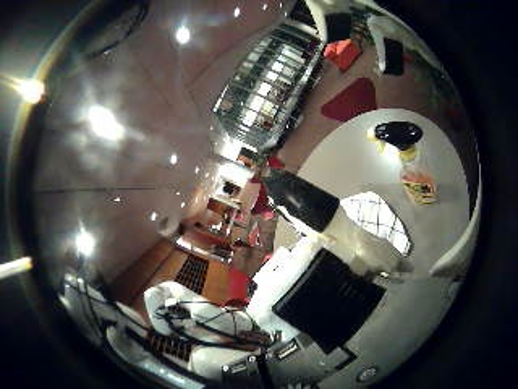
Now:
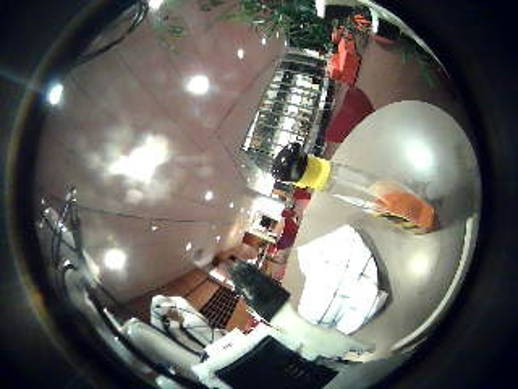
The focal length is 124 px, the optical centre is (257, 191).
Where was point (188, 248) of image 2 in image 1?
[153, 218]
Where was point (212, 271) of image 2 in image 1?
[179, 239]
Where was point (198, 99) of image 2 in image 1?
[177, 48]
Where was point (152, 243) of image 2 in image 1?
[116, 217]
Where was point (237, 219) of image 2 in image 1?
[201, 185]
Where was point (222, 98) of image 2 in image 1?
[203, 52]
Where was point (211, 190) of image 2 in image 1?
[176, 153]
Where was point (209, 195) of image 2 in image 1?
[174, 158]
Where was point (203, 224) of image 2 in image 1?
[167, 191]
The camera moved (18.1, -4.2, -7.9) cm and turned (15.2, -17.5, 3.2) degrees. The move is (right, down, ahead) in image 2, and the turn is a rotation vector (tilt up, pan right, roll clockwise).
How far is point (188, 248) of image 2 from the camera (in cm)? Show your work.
Same point in image 1: (153, 218)
Lens distortion: too large to triangulate
Depth by eye ~ 330.8 cm
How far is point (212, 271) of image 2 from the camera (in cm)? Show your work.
Same point in image 1: (179, 239)
Lens distortion: too large to triangulate
Depth by eye ~ 460.9 cm
